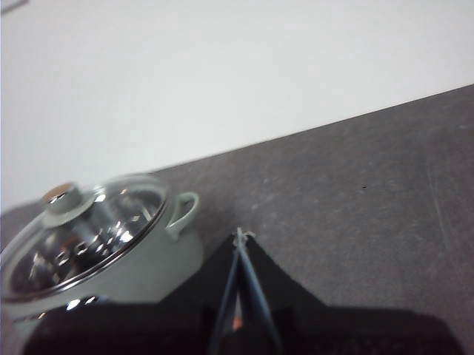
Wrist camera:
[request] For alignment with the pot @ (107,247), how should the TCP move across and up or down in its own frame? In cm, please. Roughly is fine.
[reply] 20 cm left and 21 cm down
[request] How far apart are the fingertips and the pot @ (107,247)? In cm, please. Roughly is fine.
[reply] ~42 cm
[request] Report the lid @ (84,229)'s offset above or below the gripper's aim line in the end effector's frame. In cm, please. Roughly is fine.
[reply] 17 cm down
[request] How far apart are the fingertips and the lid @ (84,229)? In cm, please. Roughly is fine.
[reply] ~42 cm
